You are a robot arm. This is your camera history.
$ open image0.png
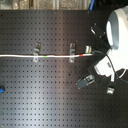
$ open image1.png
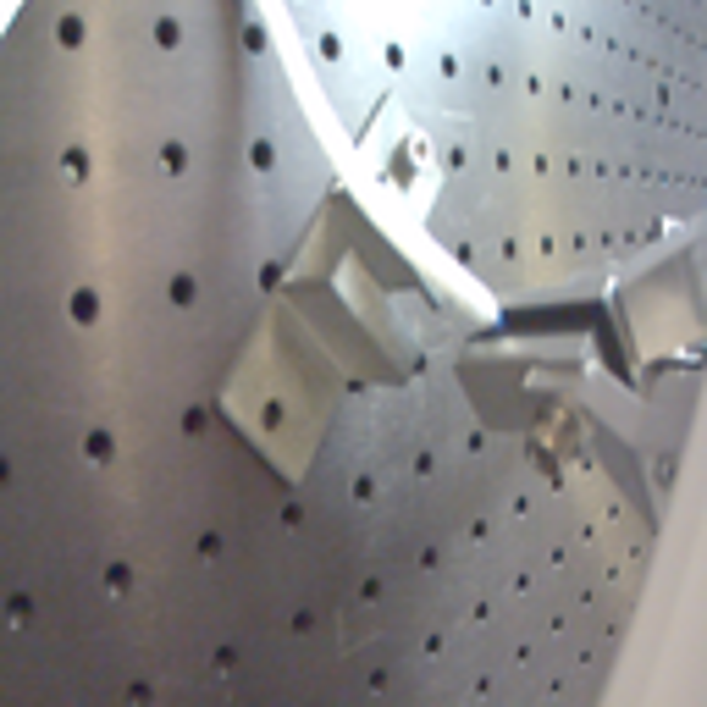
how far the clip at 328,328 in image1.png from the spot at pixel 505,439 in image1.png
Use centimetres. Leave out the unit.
9.3
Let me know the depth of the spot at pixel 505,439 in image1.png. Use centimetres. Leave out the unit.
21.1
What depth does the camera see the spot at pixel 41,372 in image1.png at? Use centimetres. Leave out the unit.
11.7
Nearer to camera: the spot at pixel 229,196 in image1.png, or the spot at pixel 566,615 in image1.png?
spot at pixel 229,196 in image1.png
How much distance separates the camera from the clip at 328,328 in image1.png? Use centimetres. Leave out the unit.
14.8
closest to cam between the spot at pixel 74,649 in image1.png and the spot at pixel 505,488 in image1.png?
spot at pixel 74,649 in image1.png
